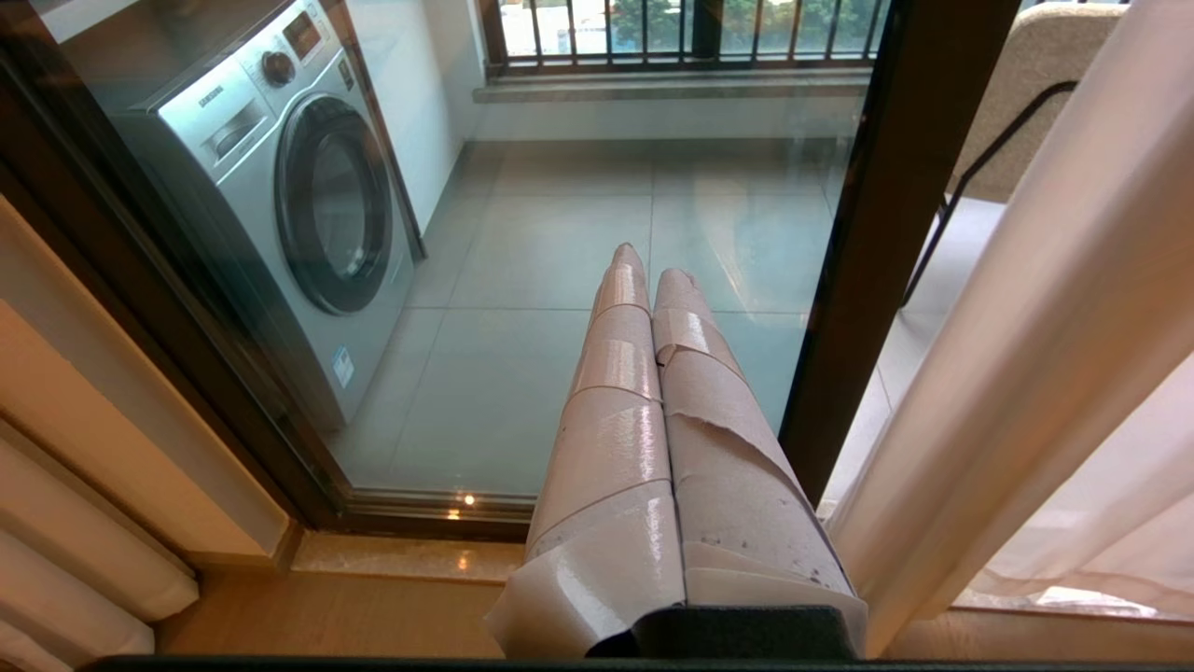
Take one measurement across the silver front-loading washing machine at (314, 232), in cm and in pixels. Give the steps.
True size ≈ 42.8 cm
Edges: (211, 55), (383, 350)
Apparent size = √((383 − 211)² + (350 − 55)²) = 341 px
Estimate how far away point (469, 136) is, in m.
0.638
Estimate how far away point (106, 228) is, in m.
0.675
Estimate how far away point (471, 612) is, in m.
1.149
